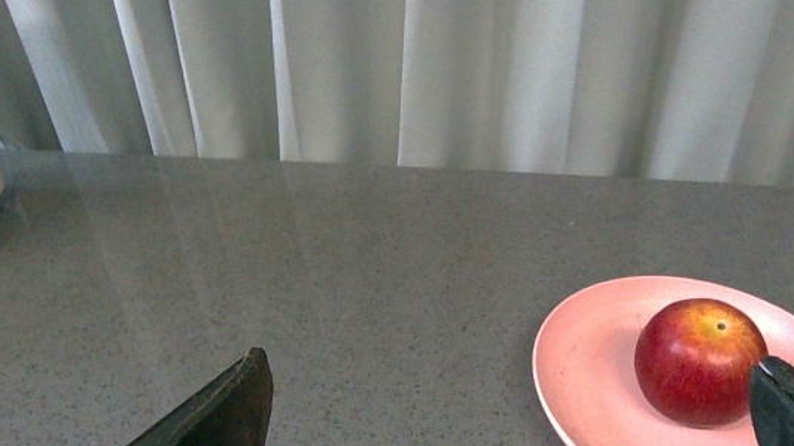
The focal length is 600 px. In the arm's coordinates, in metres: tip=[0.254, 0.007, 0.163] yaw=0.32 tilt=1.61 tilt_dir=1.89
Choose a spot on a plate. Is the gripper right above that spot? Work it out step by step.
Plate: pixel (601, 404)
Where the gripper would land: below the picture
Error right in the picture ≈ 0.099 m
Error up in the picture ≈ 0.228 m
Picture right, in the arm's axes = (cos(yaw), sin(yaw)) = (cos(0.32), sin(0.32)) = (0.949, 0.315)
Picture up, in the arm's axes = (-sin(yaw), cos(yaw)) = (-0.315, 0.949)
Move = error right × picture right + error up × picture up = 0.099 × (0.949, 0.315) + 0.228 × (-0.315, 0.949) = (0.022, 0.248) m
Goal = tip + move = (0.254, 0.007) + (0.022, 0.248) = (0.276, 0.255) m
Distance to move = √(0.022² + 0.248²) = 0.249 m
Lined up (within 0.02 m)? 0.249 ≥ 0.02, so no
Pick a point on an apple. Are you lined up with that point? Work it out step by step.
Apple: pixel (697, 358)
Where the gripper would land: below the picture
Error right in the picture ≈ 0.143 m
Error up in the picture ≈ 0.203 m
Picture right, in the arm's axes = (cos(yaw), sin(yaw)) = (cos(0.32), sin(0.32)) = (0.949, 0.315)
Picture up, in the arm's axes = (-sin(yaw), cos(yaw)) = (-0.315, 0.949)
Move = error right × picture right + error up × picture up = 0.143 × (0.949, 0.315) + 0.203 × (-0.315, 0.949) = (0.072, 0.238) m
Goal = tip + move = (0.254, 0.007) + (0.072, 0.238) = (0.326, 0.245) m
Distance to move = √(0.072² + 0.238²) = 0.249 m
Lined up (within 0.02 m)? 0.249 ≥ 0.02, so no
